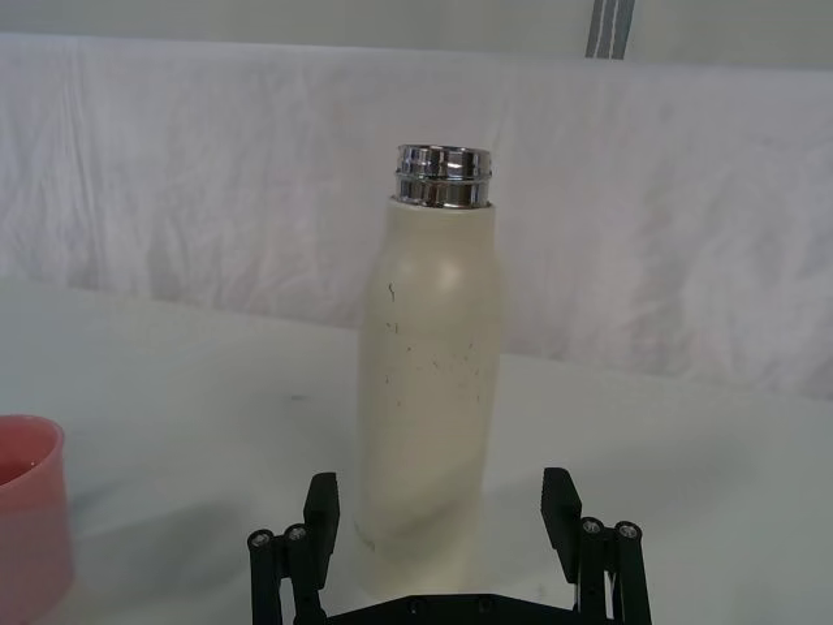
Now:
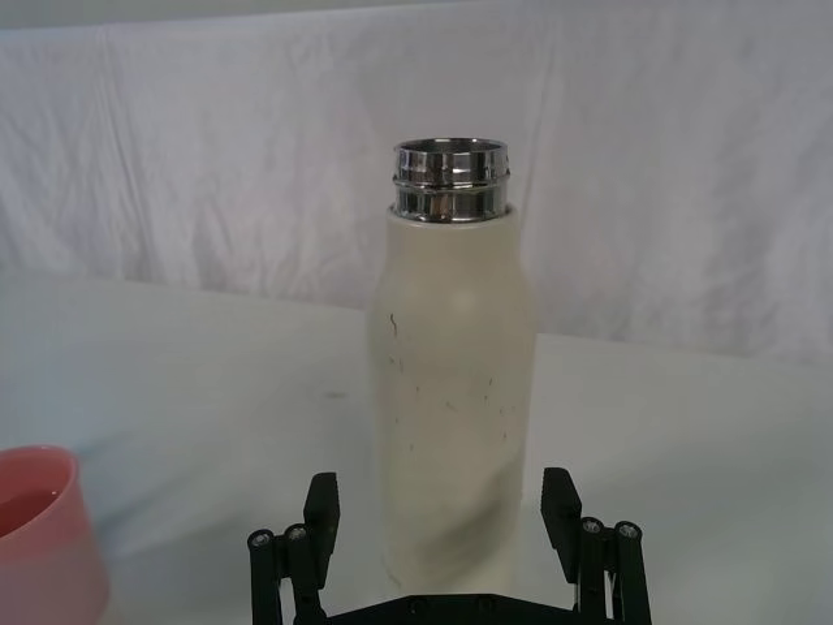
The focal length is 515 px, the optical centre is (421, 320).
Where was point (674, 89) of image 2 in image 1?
[608, 140]
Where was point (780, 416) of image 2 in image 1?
[695, 423]
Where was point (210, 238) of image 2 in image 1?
[166, 251]
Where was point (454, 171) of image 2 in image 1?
[449, 165]
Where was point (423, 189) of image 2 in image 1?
[422, 179]
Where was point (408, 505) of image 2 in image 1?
[389, 460]
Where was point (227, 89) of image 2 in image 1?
[198, 107]
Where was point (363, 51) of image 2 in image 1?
[335, 84]
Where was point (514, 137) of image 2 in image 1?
hidden
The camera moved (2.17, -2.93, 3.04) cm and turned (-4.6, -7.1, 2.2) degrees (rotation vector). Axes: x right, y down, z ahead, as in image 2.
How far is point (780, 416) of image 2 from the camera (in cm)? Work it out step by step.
Match in image 1: (695, 423)
Lens distortion: small
Corrected for the turn = (695, 423) rotated by (4.6, 7.1, -2.2) degrees = (782, 374)
Parallax in y = 374 − 416 = -42 px
Pixels from centre = 374 − 320 = 54 px
Depth = (focal length × move down − pixels from centre × move ahead) / parallax = (515 × (-2.93) − 54 × 3.04) / (-42) = (-1508.95 − 164.16) / (-42) = -1673.11 / (-42) = 39.8 cm
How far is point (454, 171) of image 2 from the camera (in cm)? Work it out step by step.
Match in image 1: (449, 165)
Lens distortion: small
Corrected for the turn = (449, 165) rotated by (4.6, 7.1, -2.2) degrees = (508, 114)
Parallax in y = 114 − 171 = -57 px
Pixels from centre = 114 − 320 = -206 px
Depth = (focal length × move down − pixels from centre × move ahead) / parallax = (515 × (-2.93) − (-206) × 3.04) / (-57) = (-1508.95 − (-626.24)) / (-57) = -882.71 / (-57) = 15.5 cm
